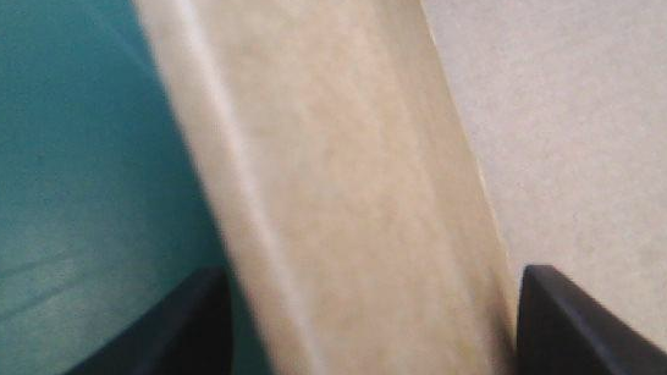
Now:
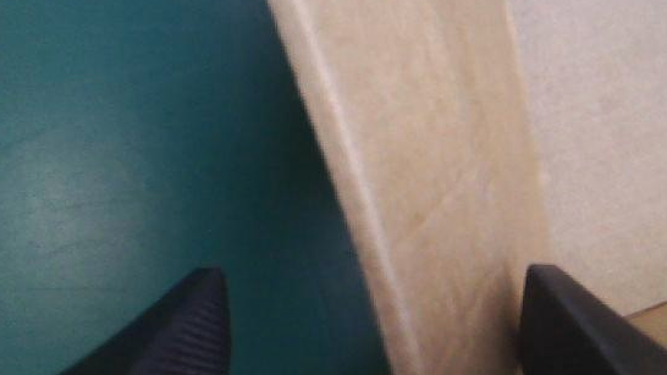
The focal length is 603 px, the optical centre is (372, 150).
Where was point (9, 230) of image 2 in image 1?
out of view
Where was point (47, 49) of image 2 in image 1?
out of view
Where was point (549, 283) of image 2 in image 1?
on the gripper
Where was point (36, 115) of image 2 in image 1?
out of view
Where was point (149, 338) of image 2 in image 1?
on the gripper
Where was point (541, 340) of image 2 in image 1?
on the gripper
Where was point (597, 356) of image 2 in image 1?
on the gripper
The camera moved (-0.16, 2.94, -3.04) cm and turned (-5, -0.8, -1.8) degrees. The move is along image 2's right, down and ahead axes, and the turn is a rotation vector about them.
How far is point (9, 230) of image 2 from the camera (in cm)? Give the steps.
Match in image 1: out of view, so can't triangulate
Estimated depth ~ 18.3 cm
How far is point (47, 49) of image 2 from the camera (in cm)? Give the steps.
Match in image 1: out of view, so can't triangulate
Estimated depth ~ 17.4 cm
